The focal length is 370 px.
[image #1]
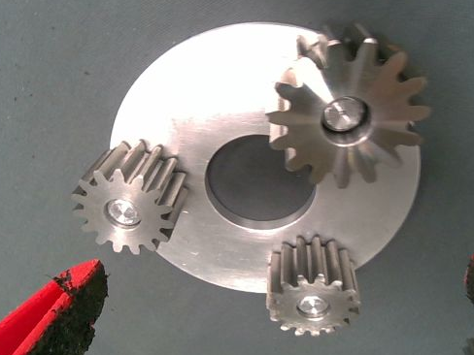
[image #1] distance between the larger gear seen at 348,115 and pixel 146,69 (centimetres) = 8
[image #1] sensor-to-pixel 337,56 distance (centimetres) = 10
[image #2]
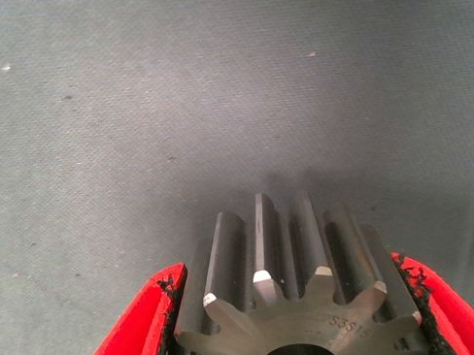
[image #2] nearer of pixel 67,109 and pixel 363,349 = pixel 363,349
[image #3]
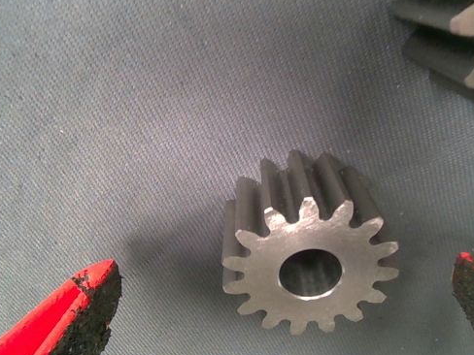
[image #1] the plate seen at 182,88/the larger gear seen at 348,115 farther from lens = plate
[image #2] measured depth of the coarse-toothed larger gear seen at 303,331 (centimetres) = 7
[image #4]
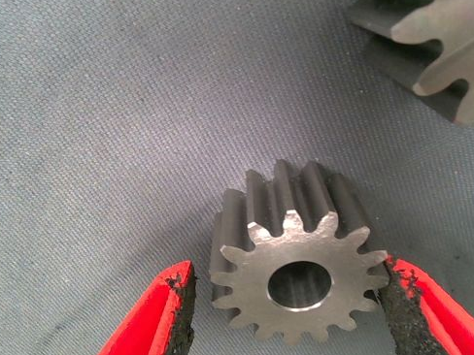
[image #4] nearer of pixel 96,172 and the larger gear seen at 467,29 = larger gear seen at 467,29
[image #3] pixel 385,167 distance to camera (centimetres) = 10
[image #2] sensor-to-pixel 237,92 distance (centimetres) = 9
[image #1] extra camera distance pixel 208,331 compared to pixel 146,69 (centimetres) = 8
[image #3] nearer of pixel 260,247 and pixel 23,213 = pixel 260,247
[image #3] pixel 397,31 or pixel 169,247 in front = pixel 397,31
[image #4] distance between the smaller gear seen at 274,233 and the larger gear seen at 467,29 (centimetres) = 5
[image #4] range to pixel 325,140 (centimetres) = 9
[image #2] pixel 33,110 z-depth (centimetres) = 9
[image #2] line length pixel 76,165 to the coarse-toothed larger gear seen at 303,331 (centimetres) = 7
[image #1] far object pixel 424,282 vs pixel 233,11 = pixel 424,282
